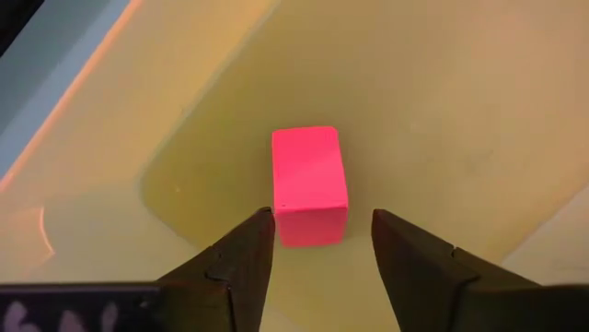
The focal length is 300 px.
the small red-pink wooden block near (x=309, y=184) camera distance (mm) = 116
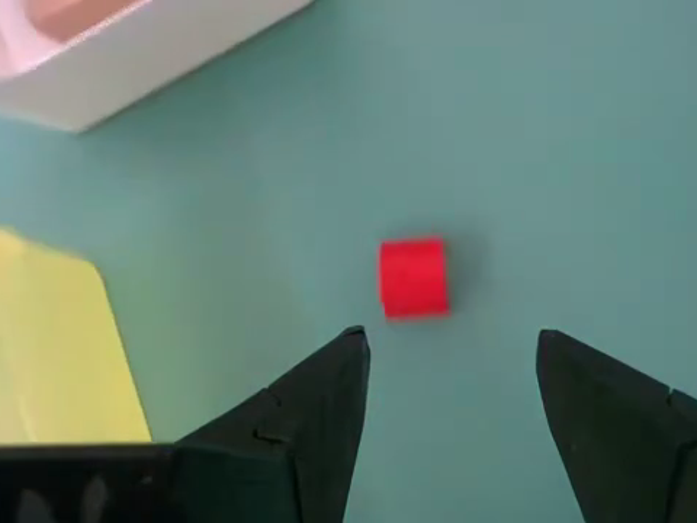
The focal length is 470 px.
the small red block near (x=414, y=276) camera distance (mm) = 204
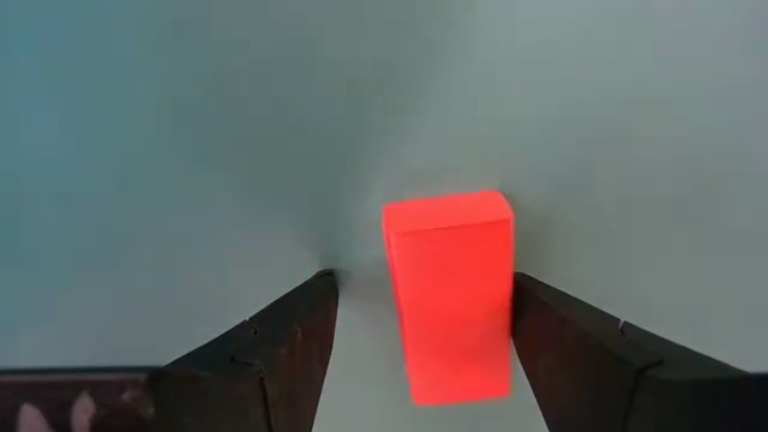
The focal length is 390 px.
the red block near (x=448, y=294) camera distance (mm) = 92
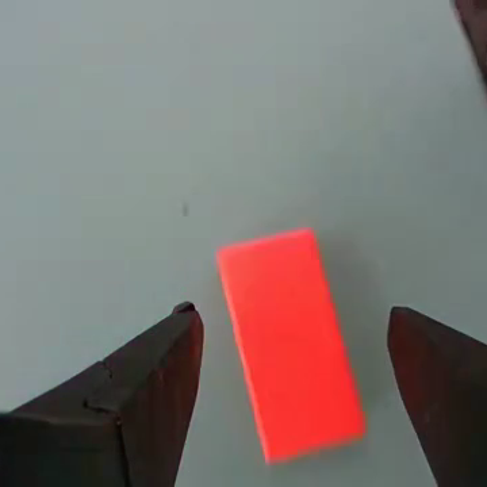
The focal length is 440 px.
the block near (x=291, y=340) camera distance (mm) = 124
